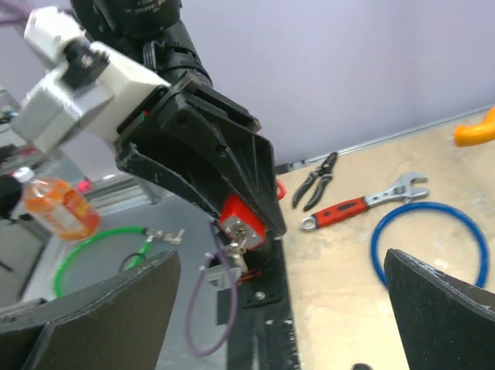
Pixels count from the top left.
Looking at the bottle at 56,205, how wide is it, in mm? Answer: About 104 millimeters.
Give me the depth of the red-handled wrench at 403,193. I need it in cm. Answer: About 65.6 centimeters.
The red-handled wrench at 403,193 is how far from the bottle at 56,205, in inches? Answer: About 28.4 inches.
